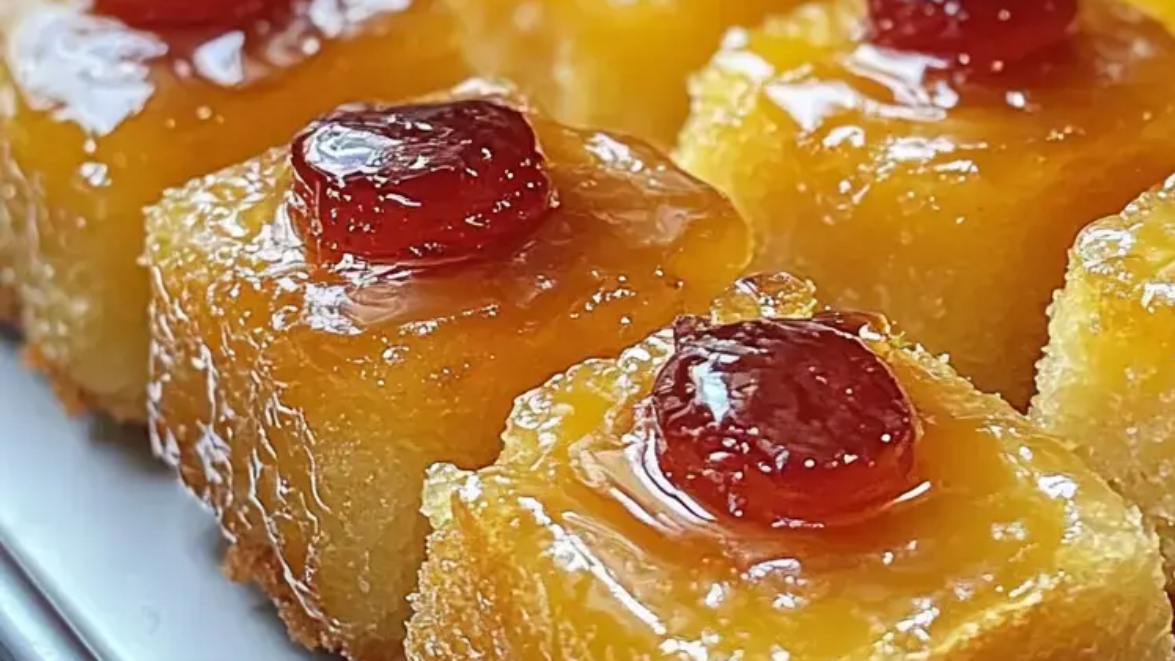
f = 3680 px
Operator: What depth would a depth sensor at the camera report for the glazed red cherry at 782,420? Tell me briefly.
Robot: Approximately 27.4 centimeters.
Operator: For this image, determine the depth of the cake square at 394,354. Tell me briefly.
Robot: I'd say 29.9 centimeters.
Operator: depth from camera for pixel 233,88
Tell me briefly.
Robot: About 33.9 centimeters.
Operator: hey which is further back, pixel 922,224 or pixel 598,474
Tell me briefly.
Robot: Pixel 922,224.
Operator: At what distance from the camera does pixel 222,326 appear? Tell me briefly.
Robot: It's roughly 30.8 centimeters from the lens.
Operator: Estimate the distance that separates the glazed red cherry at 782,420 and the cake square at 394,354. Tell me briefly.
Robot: Around 4.0 centimeters, point to point.
